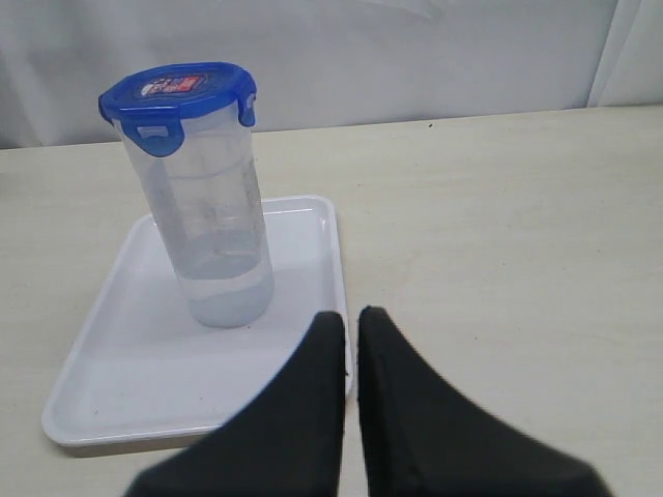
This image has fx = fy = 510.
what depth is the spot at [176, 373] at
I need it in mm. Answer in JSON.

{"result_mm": 357}

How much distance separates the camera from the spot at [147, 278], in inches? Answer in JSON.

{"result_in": 18}

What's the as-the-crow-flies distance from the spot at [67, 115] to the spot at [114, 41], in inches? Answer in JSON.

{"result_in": 5}

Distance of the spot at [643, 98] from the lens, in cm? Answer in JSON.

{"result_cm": 66}

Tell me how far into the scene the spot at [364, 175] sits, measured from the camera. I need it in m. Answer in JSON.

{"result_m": 0.57}

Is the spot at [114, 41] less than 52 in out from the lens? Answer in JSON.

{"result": true}

